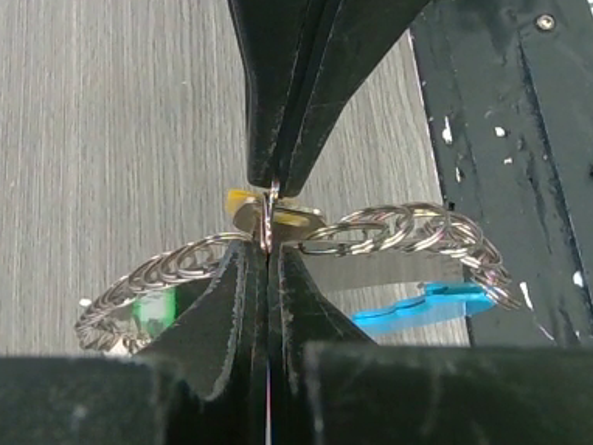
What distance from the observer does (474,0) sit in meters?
0.354

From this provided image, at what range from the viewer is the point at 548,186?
1.055 feet

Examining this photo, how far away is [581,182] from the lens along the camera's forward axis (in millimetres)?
319

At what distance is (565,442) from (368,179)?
29.6cm

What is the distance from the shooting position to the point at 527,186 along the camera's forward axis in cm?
32.2

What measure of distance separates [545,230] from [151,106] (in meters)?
0.223

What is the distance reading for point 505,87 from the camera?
1.110 ft

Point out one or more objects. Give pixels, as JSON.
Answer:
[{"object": "keyring", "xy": [402, 227]}]

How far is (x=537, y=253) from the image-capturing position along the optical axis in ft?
1.022

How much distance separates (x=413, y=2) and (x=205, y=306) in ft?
0.201

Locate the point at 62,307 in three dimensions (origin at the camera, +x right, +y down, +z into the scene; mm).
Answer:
(-119, 43, 311)

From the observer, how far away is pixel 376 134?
1.095 ft

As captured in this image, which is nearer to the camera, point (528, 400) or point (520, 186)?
point (528, 400)

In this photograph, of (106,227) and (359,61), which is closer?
(359,61)

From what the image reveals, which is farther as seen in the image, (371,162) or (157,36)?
(157,36)

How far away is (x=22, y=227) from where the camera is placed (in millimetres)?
324

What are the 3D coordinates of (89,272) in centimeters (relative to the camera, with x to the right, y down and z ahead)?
(-10.8, 2.6, 31.6)

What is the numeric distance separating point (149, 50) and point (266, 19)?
0.270 meters
